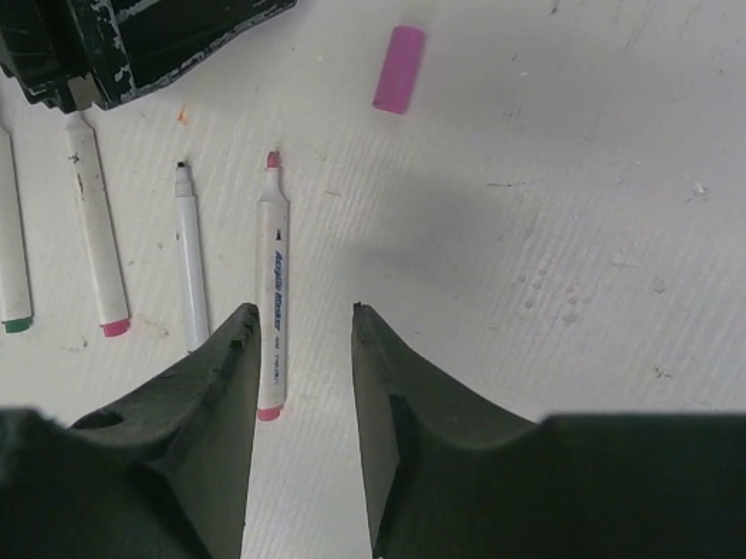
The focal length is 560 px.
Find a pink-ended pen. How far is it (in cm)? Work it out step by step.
Pixel: (270, 282)
Endpoints: (273, 151), (273, 420)
Apparent size = 420 - 151 = 269 px
True size: about 11.1 cm
Depth = focal length * true size / apparent size = 560 * 11.1 / 269 = 23.1 cm
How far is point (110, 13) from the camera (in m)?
0.144
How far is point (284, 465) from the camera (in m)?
0.243
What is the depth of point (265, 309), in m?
0.230
